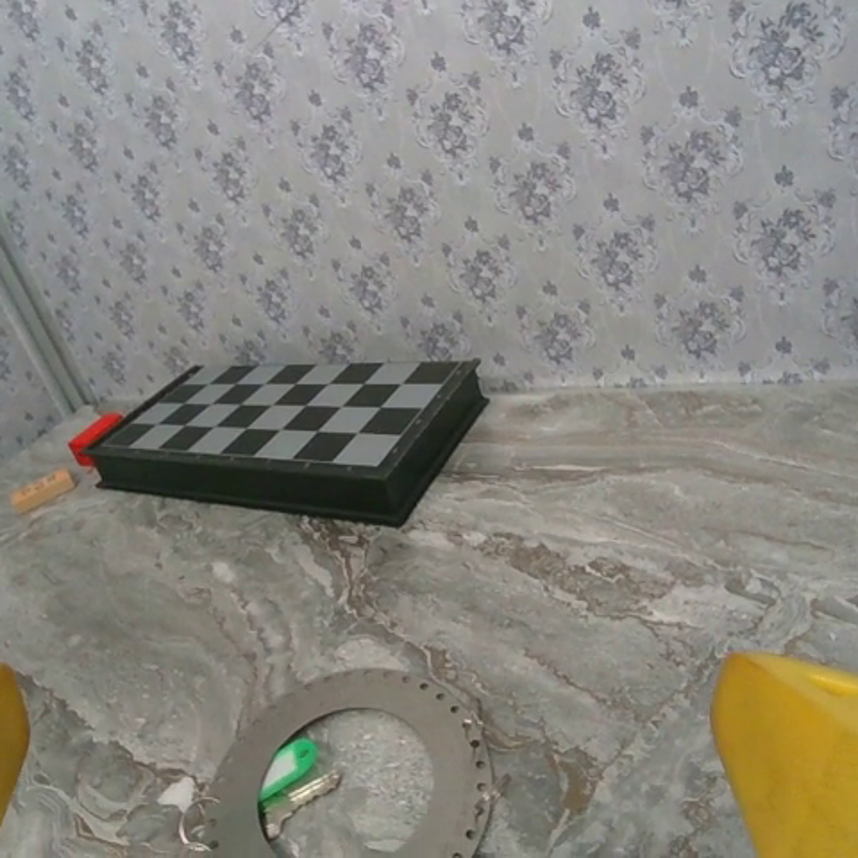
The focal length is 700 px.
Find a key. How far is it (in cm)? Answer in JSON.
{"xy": [285, 805], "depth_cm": 33.8}
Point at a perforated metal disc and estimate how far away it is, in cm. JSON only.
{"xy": [453, 826], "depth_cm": 30.6}
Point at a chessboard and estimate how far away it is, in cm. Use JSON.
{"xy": [349, 438], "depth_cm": 55.2}
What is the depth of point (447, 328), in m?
0.663
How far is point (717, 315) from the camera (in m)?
0.550
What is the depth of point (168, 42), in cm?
63.5
